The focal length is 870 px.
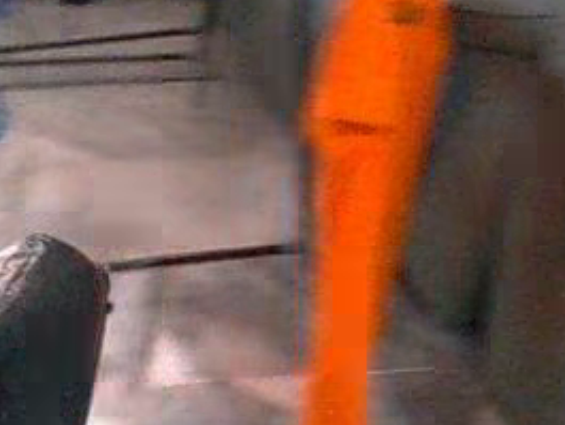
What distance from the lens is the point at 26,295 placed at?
8.1cm

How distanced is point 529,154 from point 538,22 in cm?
14.3

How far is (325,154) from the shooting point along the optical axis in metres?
0.771

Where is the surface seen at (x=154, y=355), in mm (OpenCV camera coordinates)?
(-177, 198, 1198)

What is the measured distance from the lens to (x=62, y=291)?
8.6 cm

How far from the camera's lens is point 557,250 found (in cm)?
90.4

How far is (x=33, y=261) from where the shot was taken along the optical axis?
0.088 metres

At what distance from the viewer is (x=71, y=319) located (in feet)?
0.286

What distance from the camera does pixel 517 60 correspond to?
97.2cm

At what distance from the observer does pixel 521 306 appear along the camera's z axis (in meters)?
1.008

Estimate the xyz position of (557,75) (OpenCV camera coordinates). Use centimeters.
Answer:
(28.1, -13.9, 89.5)

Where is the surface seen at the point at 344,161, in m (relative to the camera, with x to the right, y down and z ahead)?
(0.054, -0.045, 0.771)

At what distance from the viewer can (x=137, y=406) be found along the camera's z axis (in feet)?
3.669
